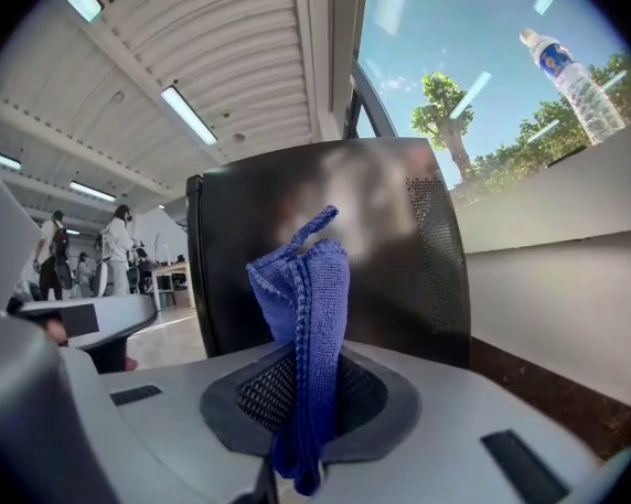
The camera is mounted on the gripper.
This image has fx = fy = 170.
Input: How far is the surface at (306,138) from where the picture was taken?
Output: around 313 cm
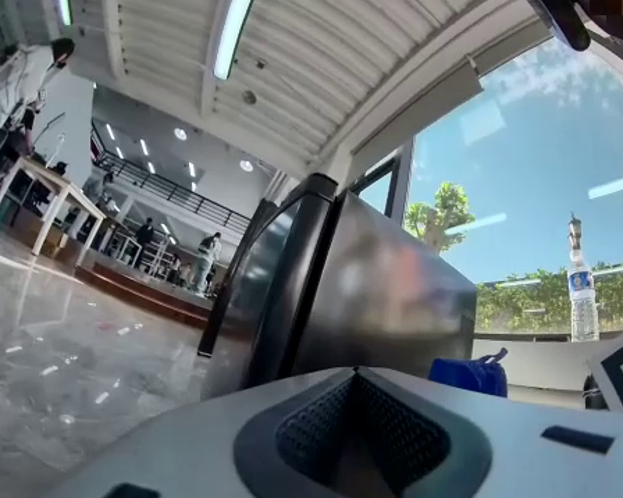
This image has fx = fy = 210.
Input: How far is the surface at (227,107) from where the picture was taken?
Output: around 307 cm
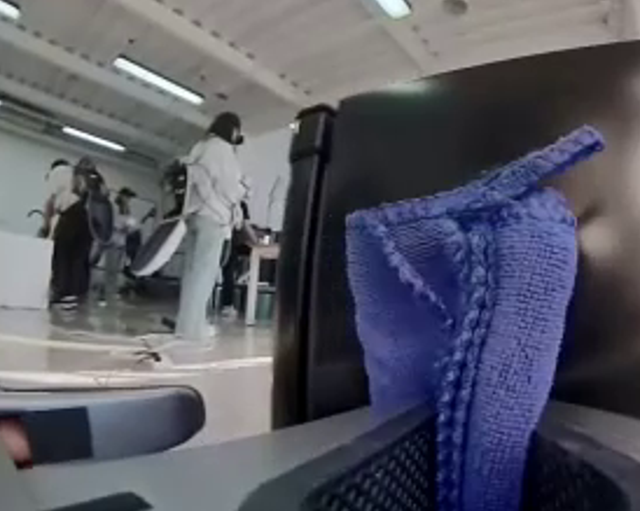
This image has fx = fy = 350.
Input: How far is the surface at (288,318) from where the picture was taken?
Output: around 17 cm
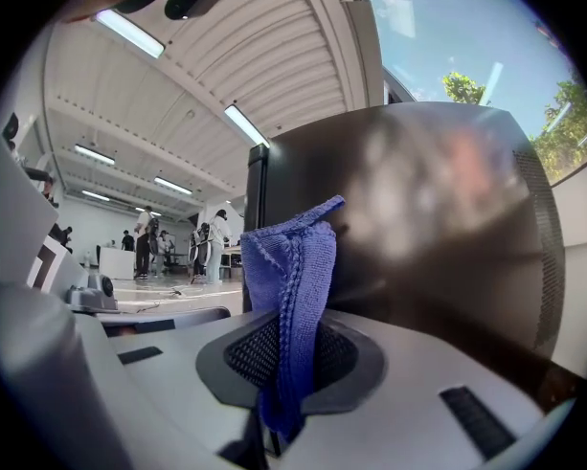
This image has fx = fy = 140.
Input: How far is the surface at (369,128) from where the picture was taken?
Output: around 11 cm
